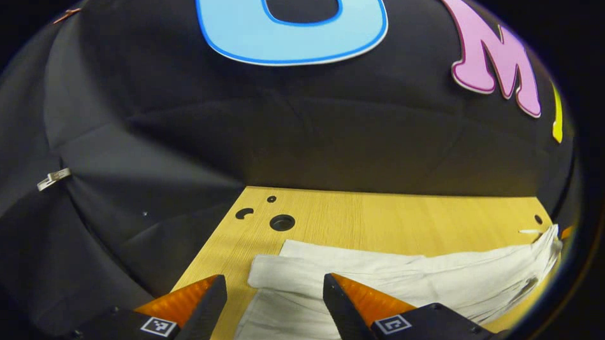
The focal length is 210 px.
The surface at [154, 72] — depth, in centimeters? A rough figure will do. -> The depth is 28 centimeters.
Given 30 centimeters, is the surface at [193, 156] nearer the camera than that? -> no
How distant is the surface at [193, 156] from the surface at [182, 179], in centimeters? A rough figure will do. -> Somewhere around 8 centimeters.
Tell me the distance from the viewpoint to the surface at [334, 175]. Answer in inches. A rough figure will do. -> Looks like 18 inches.
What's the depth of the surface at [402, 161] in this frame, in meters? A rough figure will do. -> Depth: 0.38 meters.
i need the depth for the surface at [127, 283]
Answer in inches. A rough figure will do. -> The surface at [127, 283] sits about 14 inches away.
